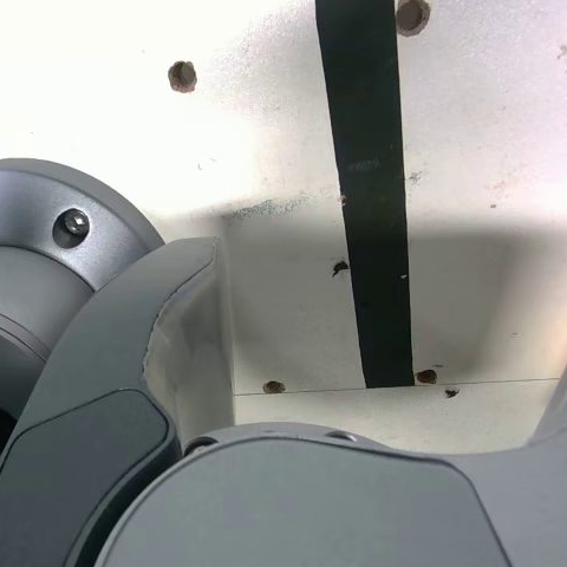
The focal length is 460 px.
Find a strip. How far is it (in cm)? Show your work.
Location: (369, 201)
Opposite edges: (341, 194), (404, 189)
Span in the image = √((404 − 341)² + (194 − 189)²) = 63 px
Actual span ≈ 2.0 cm
Distance from the camera = focal length × actual span / span in the image = 460 × 2.0 / 63 = 14.6 cm
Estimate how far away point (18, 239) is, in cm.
15.5
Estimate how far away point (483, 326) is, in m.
0.172
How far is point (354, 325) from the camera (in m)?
0.181
